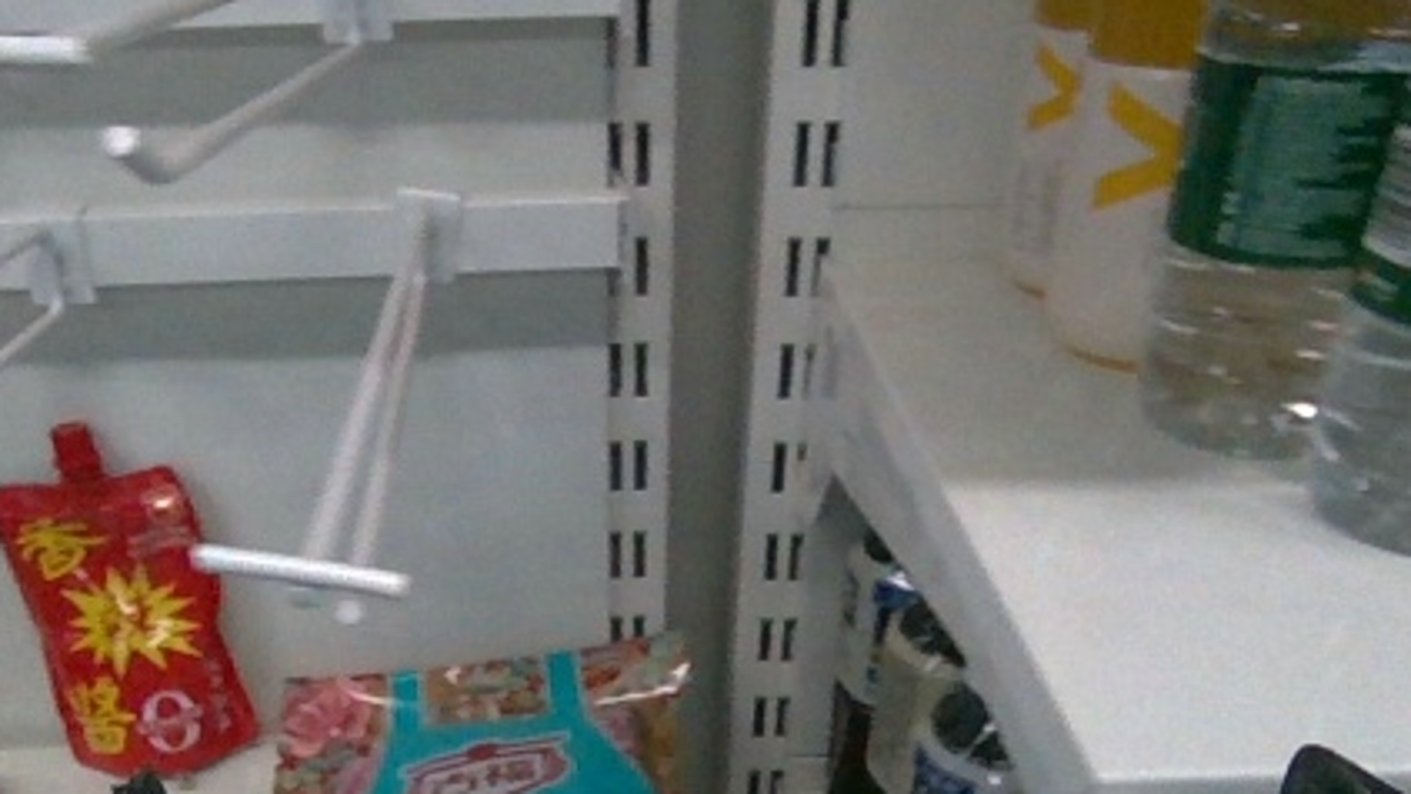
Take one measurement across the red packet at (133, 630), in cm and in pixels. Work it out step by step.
Physical size ≈ 17.8 cm
Edges: (61, 425), (184, 774)
Size in the image = √((184 − 61)² + (774 − 425)²) = 370 px
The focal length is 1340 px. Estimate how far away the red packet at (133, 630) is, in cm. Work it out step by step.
Depth = focal length × physical size ÷ size in the image = 1340 × 17.8 ÷ 370 = 64.5 cm
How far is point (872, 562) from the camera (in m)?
0.600
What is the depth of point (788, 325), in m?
0.592
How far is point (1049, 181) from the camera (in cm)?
49.5
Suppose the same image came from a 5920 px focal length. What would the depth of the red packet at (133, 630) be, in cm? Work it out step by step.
Depth = focal length × physical size ÷ size in the image = 5920 × 17.8 ÷ 370 = 284.8 cm
